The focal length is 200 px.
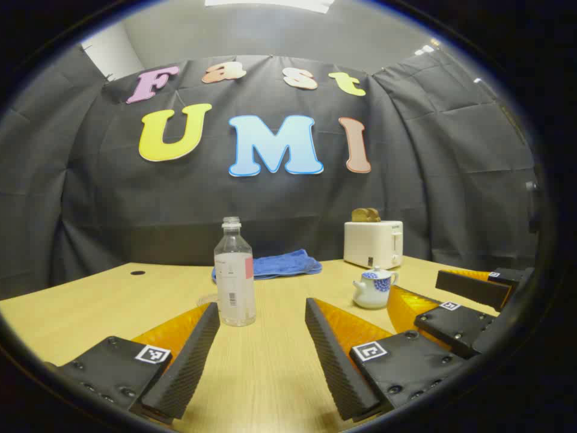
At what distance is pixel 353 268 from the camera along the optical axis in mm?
576

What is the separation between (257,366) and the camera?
15.8 cm

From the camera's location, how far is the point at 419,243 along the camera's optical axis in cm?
77.2

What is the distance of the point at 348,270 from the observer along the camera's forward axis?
0.557 meters

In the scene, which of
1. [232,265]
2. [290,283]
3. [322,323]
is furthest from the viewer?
[290,283]

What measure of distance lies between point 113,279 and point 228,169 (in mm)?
578

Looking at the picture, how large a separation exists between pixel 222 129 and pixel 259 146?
0.171 meters

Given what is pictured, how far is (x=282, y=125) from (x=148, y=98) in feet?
2.241

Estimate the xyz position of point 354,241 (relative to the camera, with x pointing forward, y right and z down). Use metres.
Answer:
(0.632, 0.231, 0.095)

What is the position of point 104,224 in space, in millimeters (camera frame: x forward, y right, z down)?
(521, -752, 31)

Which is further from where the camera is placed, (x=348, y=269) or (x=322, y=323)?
(x=348, y=269)

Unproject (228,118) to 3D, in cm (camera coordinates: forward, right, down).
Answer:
(63.6, -21.9, -44.2)

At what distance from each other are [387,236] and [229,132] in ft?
2.233

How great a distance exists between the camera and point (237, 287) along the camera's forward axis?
0.257m

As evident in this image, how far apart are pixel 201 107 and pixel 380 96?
3.024 ft

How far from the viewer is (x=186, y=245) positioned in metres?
0.604

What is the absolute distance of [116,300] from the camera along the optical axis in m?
0.261

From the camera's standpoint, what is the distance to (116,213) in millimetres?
537

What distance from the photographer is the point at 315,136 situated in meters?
0.696

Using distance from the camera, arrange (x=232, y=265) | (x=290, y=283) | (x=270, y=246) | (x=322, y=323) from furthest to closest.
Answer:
(x=270, y=246)
(x=290, y=283)
(x=232, y=265)
(x=322, y=323)

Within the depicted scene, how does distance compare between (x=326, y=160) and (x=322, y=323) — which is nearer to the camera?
(x=322, y=323)

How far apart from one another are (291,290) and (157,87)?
1.137 metres
